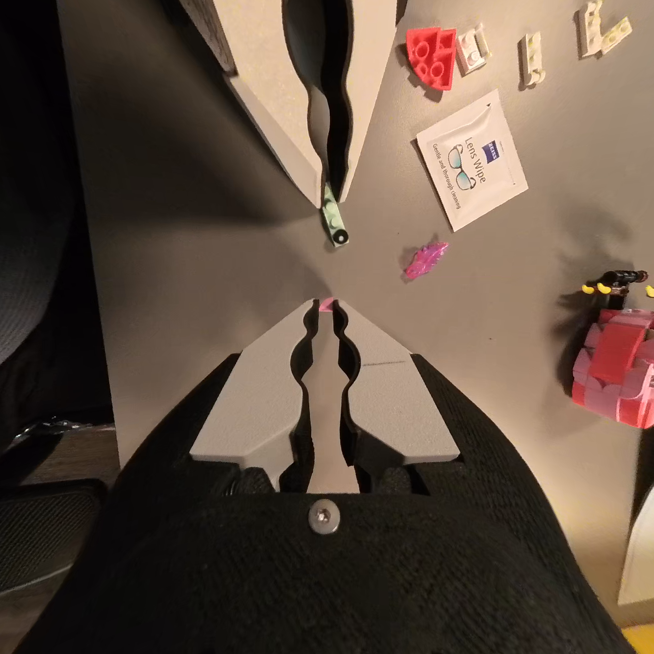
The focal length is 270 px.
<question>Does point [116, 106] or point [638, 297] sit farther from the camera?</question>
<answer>My answer is point [638, 297].</answer>
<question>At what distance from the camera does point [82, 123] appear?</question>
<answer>12.7 centimeters, roughly.</answer>
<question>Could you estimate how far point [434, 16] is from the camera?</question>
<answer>It's 13.8 centimeters away.</answer>
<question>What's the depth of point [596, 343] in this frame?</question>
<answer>Approximately 16.9 centimeters.</answer>
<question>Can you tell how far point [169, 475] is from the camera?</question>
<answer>Point [169, 475] sits about 6.1 centimeters away.</answer>
